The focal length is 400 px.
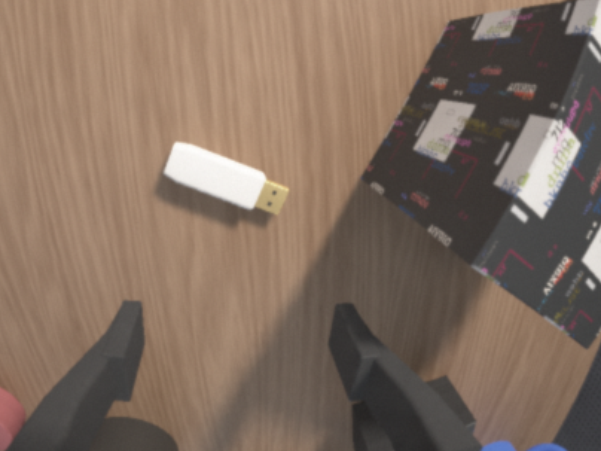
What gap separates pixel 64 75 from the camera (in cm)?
14.0

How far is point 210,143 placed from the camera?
16.4 centimetres

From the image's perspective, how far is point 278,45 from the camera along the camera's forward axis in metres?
0.155

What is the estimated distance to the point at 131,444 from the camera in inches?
7.44

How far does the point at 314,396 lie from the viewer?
0.226 metres

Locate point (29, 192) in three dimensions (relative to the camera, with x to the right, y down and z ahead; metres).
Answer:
(-0.124, -0.014, 0.154)

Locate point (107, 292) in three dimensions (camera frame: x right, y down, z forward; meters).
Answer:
(-0.093, 0.034, 0.179)

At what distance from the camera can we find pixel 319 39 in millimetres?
157

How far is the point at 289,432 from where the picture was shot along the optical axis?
235mm

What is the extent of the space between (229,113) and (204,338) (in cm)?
11.4

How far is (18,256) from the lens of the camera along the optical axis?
163mm
